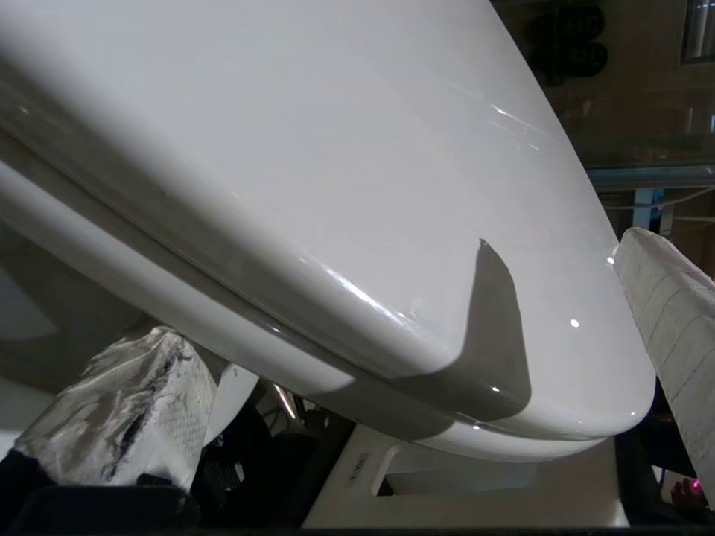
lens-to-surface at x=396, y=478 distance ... 43.3 cm
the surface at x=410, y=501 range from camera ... 39.7 cm
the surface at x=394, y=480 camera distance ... 43.3 cm
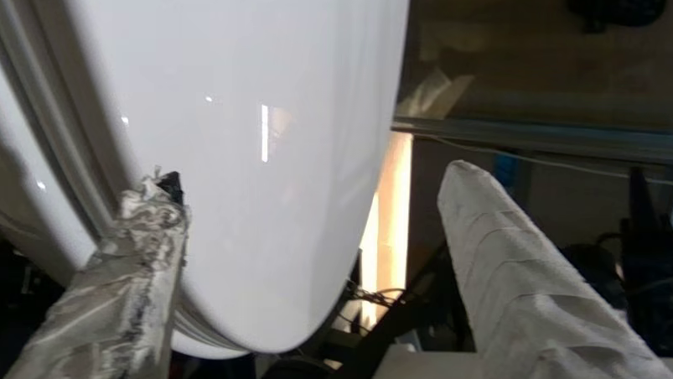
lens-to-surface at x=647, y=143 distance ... 120.9 cm
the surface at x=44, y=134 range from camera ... 19.0 cm
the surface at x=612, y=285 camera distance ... 66.5 cm
